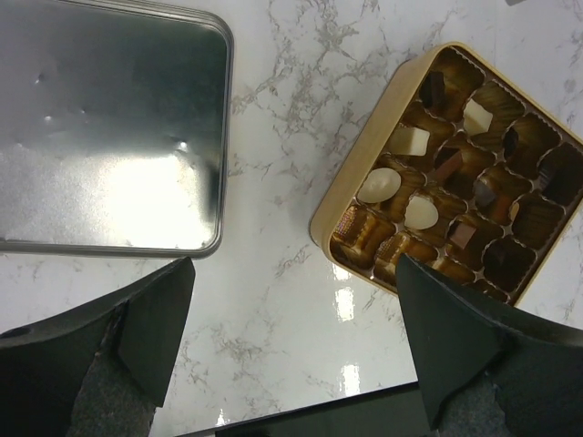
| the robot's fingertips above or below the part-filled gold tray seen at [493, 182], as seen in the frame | below |
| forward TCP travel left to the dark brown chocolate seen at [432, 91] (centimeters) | 16.9 |
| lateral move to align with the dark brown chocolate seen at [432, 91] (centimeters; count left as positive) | -10.7 |
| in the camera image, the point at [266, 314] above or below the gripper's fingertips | below |
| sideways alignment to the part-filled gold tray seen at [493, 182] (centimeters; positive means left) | -17.1 |
